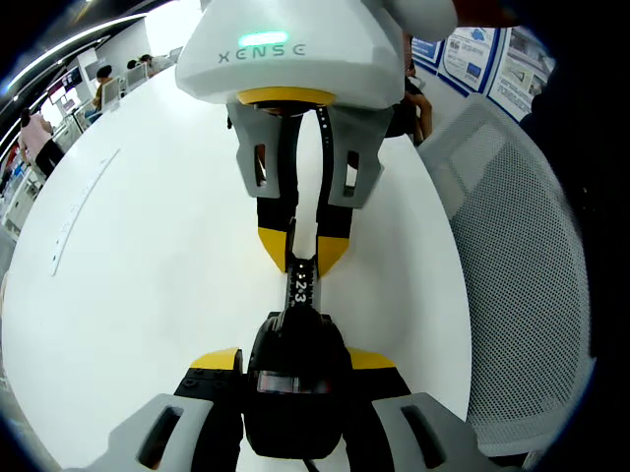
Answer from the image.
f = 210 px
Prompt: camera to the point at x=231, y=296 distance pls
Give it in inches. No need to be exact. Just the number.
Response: 6

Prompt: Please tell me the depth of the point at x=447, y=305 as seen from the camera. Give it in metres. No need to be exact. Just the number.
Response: 0.16

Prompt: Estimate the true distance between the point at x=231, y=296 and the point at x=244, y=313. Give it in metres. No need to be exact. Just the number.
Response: 0.02

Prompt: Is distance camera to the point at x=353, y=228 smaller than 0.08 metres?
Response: No

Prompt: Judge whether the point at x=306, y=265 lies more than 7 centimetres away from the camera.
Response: Yes

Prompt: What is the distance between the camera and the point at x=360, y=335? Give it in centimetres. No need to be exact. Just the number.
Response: 15

